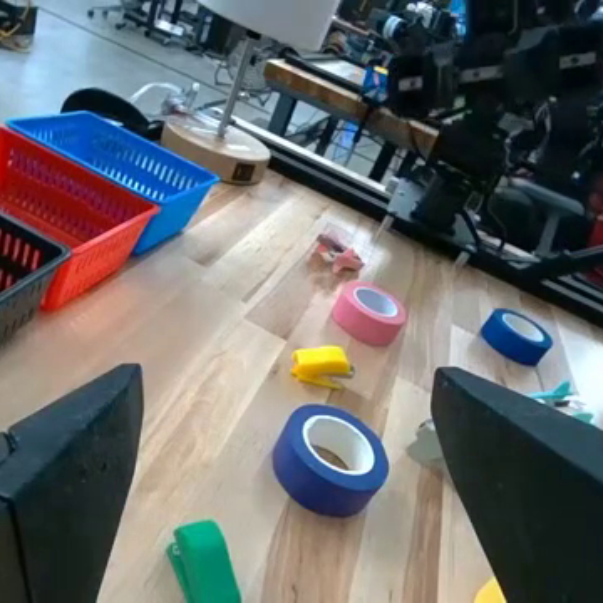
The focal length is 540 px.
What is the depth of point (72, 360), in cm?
32.7
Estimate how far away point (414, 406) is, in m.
0.409
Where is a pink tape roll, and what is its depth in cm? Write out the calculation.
Pixel: (369, 312)
Edge pixels: (337, 298), (399, 329)
Span in the image = sqrt((399 - 337)^2 + (329 - 298)^2) = 69 px
Actual span: about 5.8 cm
Distance = focal length * actual span / span in the image = 540 * 5.8 / 69 = 45.4 cm
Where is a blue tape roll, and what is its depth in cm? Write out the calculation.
Pixel: (329, 488)
Edge pixels: (285, 425), (370, 495)
Span in the image = sqrt((370 - 285)^2 + (495 - 425)^2) = 110 px
Actual span: about 5.8 cm
Distance = focal length * actual span / span in the image = 540 * 5.8 / 110 = 28.5 cm
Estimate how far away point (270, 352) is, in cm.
40.4
